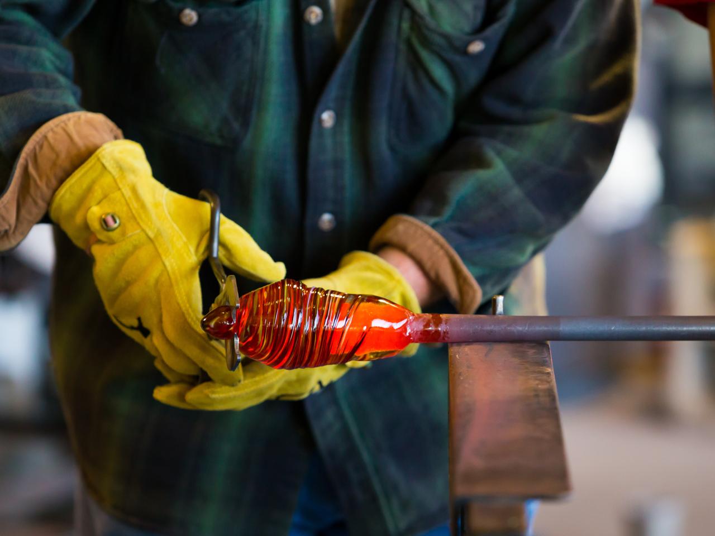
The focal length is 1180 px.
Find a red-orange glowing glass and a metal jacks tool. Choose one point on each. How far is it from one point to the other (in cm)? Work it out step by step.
Red-orange glowing glass: pixel (317, 326), depth ≈ 85.7 cm
Metal jacks tool: pixel (222, 277), depth ≈ 93.8 cm
Offset across the image ≈ 8.6 cm
Depth offset = 93.8 − 85.7 = 8.1 cm
Distance = √(offset across the image² + depth offset²) = √(8.6² + 8.1²) = 11.8 cm
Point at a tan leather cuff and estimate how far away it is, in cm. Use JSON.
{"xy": [432, 259], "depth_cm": 104.9}
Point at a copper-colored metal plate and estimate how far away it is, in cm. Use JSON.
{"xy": [505, 424], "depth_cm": 77.6}
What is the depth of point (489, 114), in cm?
113.5
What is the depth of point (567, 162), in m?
1.110
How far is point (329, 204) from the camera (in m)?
1.115
